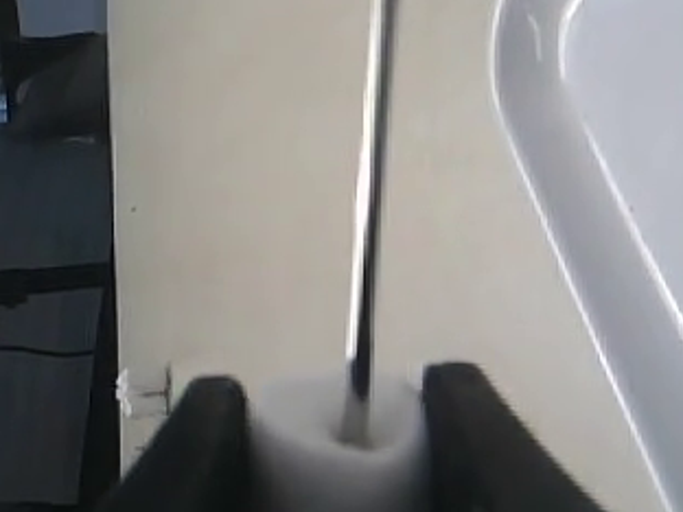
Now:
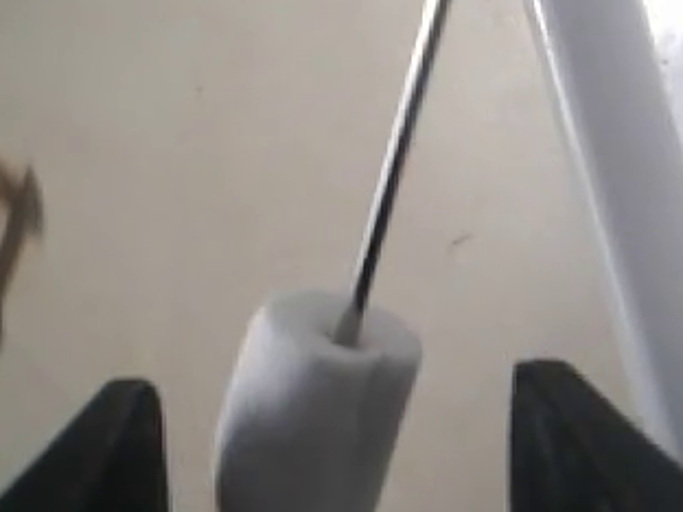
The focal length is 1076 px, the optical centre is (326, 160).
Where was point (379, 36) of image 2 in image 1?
[446, 254]
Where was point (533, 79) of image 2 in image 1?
[550, 255]
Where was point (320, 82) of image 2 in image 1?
[414, 308]
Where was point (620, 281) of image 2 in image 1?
[628, 408]
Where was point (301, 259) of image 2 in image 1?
hidden
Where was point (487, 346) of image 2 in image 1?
out of view
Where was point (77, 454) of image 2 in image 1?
on the gripper
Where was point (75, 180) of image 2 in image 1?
hidden
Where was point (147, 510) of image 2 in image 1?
on the gripper
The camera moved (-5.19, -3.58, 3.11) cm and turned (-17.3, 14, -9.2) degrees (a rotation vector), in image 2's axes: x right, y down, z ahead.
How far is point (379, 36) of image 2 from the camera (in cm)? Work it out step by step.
In image 1: (446, 254)
Lens distortion: small
With the camera's turn undone = (446, 254) rotated by (17.3, -14, 9.2) degrees = (190, -78)
Disparity in x = 190 - 379 = -189 px
Pixels from centre = 190 - 326 = -136 px
Depth = (focal length * move right - pixels from centre * move ahead) / disparity = (1076 * (-5.19) - (-136) * 3.11) / (-189) = (-5584.44 - (-422.96)) / (-189) = -5161.48 / (-189) = 27.3 cm
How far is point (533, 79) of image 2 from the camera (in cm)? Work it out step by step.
In image 1: (550, 255)
Lens distortion: small
With the camera's turn undone = (550, 255) rotated by (17.3, -14, 9.2) degrees = (293, -59)
Disparity in x = 293 - 533 = -240 px
Pixels from centre = 293 - 326 = -33 px
Depth = (focal length * move right - pixels from centre * move ahead) / disparity = (1076 * (-5.19) - (-33) * 3.11) / (-240) = (-5584.44 - (-102.63)) / (-240) = -5481.81 / (-240) = 22.8 cm
